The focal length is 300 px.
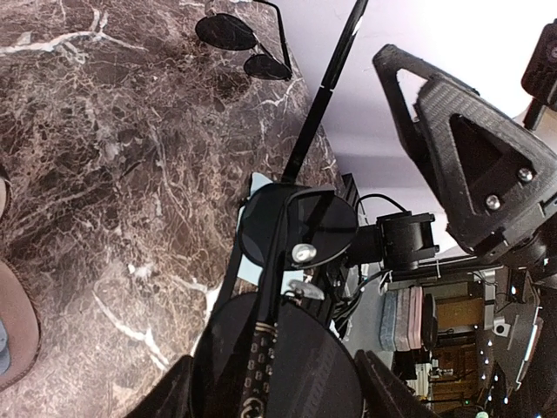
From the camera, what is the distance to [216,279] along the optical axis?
233 millimetres

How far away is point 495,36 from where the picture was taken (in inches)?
15.17

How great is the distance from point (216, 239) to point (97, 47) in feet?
0.58

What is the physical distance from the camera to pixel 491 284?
602mm

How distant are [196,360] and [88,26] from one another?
0.22 m

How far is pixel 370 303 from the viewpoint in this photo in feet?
1.96

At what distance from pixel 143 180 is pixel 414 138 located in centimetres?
17.7

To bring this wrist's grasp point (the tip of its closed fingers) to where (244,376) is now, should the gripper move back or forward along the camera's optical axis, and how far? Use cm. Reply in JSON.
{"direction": "back", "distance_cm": 1.9}

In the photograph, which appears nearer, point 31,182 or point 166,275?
point 31,182

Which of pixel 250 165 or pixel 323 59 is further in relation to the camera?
pixel 323 59

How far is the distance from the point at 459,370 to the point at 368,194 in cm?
464.7

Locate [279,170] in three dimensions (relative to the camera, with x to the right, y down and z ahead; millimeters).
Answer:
(10, -48, 359)

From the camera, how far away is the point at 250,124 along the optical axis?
0.32 metres

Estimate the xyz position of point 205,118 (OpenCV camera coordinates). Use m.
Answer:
(-0.059, -0.082, 0.258)

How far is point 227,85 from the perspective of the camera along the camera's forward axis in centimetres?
29.6

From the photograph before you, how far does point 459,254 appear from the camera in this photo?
2.091 feet

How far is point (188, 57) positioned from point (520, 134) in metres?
0.26

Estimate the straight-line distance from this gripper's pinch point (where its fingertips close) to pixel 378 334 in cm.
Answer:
63.9

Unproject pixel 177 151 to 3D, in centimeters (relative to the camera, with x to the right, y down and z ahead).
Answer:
(-7.3, -4.5, 22.1)

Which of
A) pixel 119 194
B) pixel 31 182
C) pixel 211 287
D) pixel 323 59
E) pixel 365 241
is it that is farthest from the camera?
pixel 323 59

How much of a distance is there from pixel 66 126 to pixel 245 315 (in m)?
0.15

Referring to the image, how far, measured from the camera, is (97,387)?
0.422 ft

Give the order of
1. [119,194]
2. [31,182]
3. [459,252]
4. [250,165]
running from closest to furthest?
[31,182] < [119,194] < [250,165] < [459,252]

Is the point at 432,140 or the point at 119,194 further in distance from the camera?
the point at 119,194

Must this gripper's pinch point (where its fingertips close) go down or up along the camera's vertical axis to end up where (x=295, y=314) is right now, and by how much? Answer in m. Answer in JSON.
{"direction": "up", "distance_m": 0.020}

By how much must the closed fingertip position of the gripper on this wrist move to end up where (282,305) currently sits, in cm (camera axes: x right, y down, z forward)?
(0.1, -2.3, 0.2)

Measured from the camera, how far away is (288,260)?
11.6 centimetres
